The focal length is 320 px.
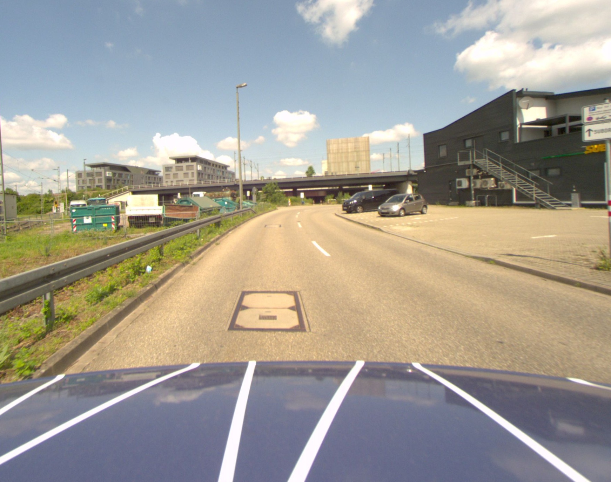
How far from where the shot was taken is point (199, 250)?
9.57 metres

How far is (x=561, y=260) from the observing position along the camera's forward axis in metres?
8.88

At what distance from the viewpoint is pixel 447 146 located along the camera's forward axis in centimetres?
3156

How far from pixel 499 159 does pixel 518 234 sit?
53.7 ft

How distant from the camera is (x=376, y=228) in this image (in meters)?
17.7

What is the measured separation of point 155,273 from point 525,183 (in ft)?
89.5

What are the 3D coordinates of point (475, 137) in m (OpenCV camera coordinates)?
(13.99, -8.97, 28.96)

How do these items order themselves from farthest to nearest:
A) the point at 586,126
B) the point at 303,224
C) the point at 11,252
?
the point at 303,224
the point at 11,252
the point at 586,126

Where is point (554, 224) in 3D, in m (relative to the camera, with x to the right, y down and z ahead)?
(11.34, -0.96, 17.15)

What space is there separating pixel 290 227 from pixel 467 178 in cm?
1812

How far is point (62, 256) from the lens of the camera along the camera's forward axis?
1041 centimetres

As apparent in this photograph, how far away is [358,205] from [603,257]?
65.4 feet

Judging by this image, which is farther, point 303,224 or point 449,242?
point 303,224

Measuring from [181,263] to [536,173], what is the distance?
86.9ft

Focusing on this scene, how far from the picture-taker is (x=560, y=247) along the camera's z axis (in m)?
10.7

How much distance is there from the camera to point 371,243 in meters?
12.7

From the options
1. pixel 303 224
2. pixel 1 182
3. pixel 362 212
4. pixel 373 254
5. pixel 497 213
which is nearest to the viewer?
pixel 373 254

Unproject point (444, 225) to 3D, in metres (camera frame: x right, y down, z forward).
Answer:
(6.90, -0.91, 17.88)

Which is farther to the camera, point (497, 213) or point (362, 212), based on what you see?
point (362, 212)

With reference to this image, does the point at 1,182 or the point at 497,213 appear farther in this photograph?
the point at 497,213

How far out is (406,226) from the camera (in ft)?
60.1

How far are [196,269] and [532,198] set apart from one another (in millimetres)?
24380

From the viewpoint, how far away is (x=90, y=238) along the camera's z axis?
1422 cm
